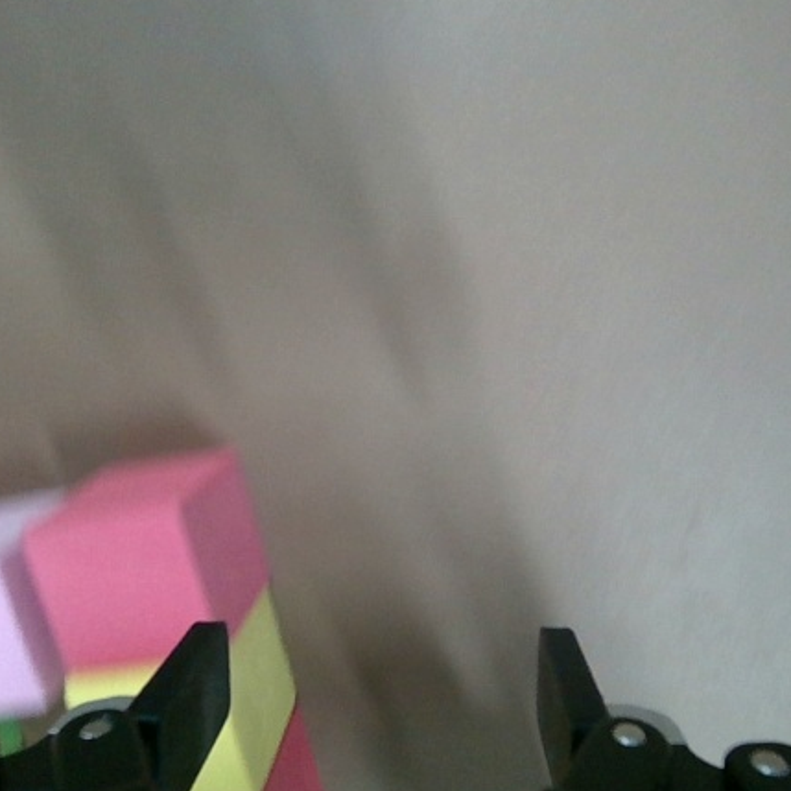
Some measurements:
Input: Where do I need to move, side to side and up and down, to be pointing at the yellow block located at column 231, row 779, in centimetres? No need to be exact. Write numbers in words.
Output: Six centimetres to the left / eight centimetres down.
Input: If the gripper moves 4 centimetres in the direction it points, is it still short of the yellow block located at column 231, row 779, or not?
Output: Yes.
